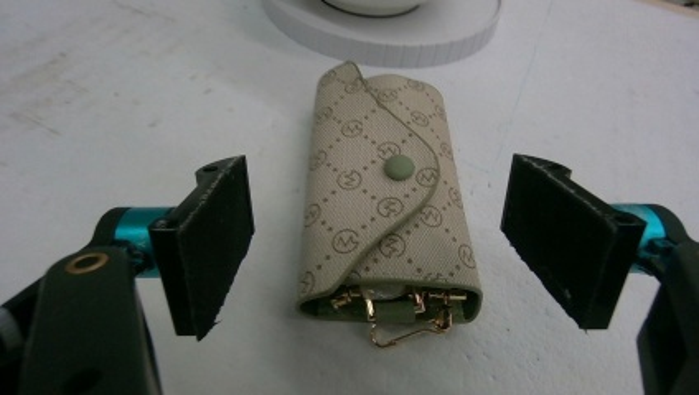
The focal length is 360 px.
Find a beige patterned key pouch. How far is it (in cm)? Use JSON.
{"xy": [389, 272], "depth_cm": 10.7}
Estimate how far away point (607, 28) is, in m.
0.26
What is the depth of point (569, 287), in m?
0.08
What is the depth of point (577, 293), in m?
0.08
